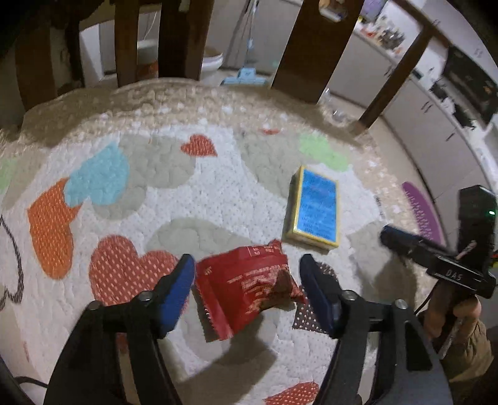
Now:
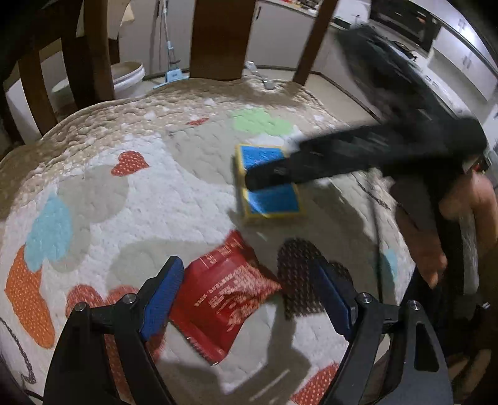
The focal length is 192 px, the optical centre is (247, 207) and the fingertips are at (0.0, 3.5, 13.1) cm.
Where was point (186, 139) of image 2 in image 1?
[255, 143]
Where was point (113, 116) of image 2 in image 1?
[193, 97]
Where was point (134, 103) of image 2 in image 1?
[216, 92]
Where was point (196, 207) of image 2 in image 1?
[251, 207]
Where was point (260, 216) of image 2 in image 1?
[302, 234]
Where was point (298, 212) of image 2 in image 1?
[334, 242]
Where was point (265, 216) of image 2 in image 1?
[306, 236]
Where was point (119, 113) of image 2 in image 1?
[199, 96]
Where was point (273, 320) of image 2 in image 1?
[282, 323]
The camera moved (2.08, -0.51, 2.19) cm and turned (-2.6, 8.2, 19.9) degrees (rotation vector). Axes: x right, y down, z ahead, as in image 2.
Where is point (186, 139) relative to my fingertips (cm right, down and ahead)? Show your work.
Match in image 1: (255, 143)
Lens distortion: too large to triangulate
Depth: about 21.3 cm
Right of the camera: about -7.4 cm
Down from the camera: about -8.2 cm
Offset = (right, down, depth) - fingertips = (-7.4, -8.2, 21.3) - (0.0, 3.5, 13.1) = (-7.4, -11.7, 8.2) cm
Between the fingers? no
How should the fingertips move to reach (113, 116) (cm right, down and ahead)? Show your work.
Match in image 1: (193, 97)
Lens distortion: too large to triangulate
Depth: about 19.4 cm
Right of the camera: about -18.4 cm
Down from the camera: about -12.4 cm
Offset = (right, down, depth) - fingertips = (-18.4, -12.4, 19.4) - (0.0, 3.5, 13.1) = (-18.4, -15.9, 6.3) cm
Between the fingers? no
